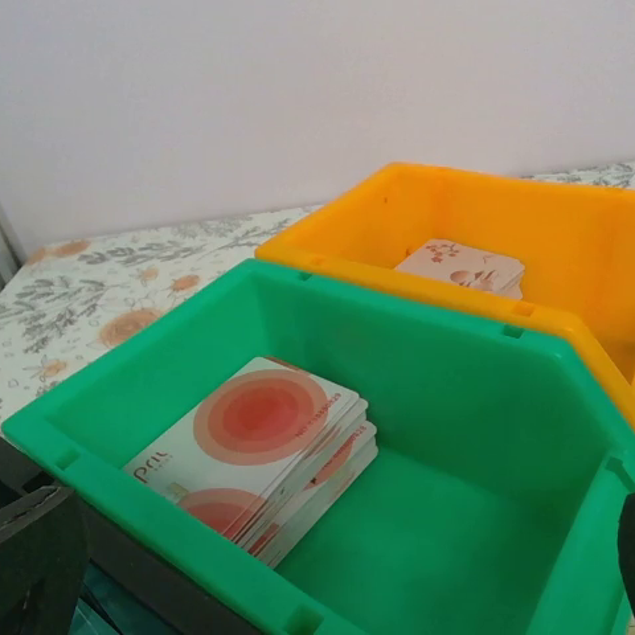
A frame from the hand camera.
Query: Compute the lateral displacement of the orange tray at [622, 294] from the center of the fingertips. Round it. Answer in a sentence.
Result: The off-center distance of the orange tray at [622, 294] from the gripper centerline is 5 inches to the right.
Query: the green tray at [462, 545] relative to the jaws, all three axes please
Round it. Answer in a sentence.
Result: The TCP reaches the green tray at [462, 545] after a tool-frame translation of 2 inches to the right, 4 inches down and 3 inches forward.
Query: From the tips of the fingers, how far forward along the approach axis is the orange tray at [622, 294]? Round it. Answer in a sentence.
Result: Counting only the direction the gripper points, the orange tray at [622, 294] is ahead of the jaw tips by 7 inches.
